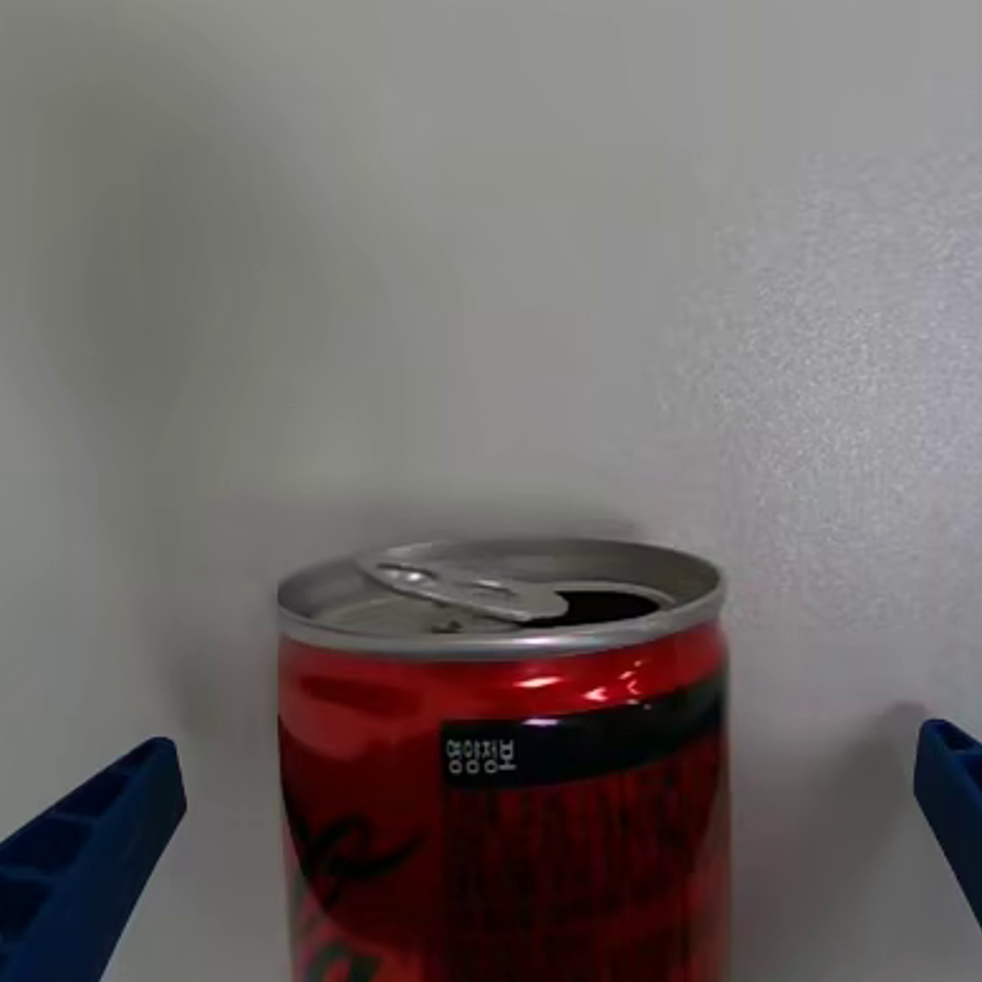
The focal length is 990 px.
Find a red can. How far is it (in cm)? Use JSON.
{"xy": [498, 899], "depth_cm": 9.5}
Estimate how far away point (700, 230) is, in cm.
13.5
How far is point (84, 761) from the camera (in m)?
0.148
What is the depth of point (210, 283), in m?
0.140
